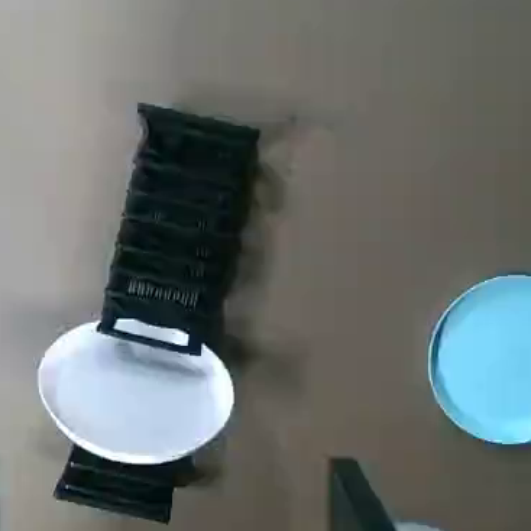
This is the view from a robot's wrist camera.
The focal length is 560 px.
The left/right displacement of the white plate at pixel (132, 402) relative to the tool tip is 0.055 m left.
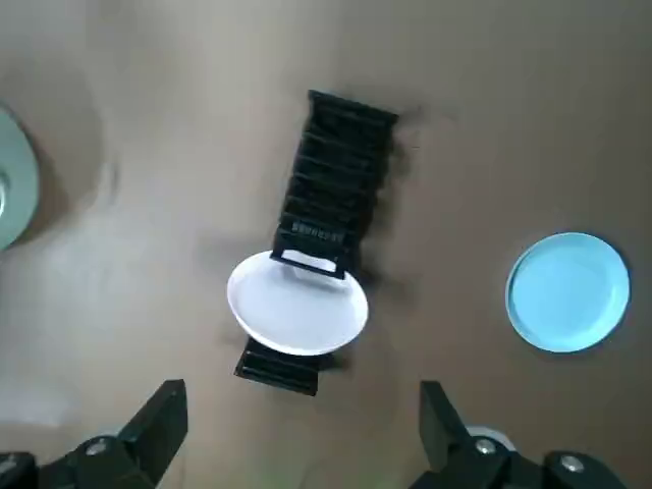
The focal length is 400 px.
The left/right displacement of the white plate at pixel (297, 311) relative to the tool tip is 0.032 m left.
